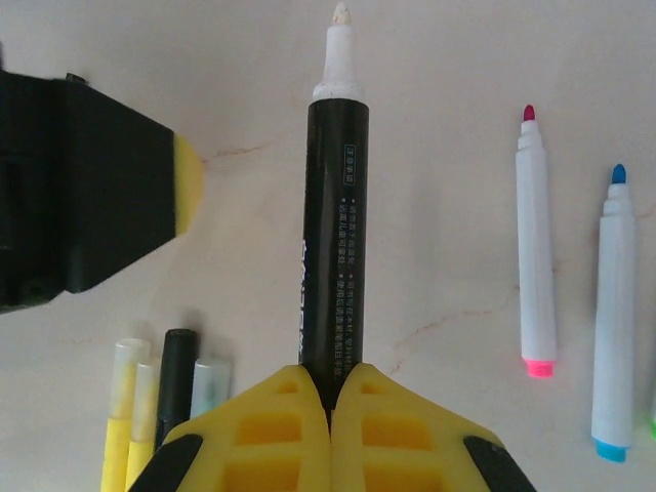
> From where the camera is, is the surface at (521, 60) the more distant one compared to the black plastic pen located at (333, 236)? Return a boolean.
true
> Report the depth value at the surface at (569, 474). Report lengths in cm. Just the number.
12.7
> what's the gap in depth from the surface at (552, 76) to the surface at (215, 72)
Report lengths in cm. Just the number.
5.7
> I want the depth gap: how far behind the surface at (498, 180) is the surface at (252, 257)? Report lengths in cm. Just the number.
3.9
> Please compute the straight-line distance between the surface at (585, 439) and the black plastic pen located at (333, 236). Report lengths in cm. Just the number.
10.9
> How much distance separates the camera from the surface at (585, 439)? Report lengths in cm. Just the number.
12.6
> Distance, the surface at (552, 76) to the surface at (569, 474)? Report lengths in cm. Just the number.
13.0
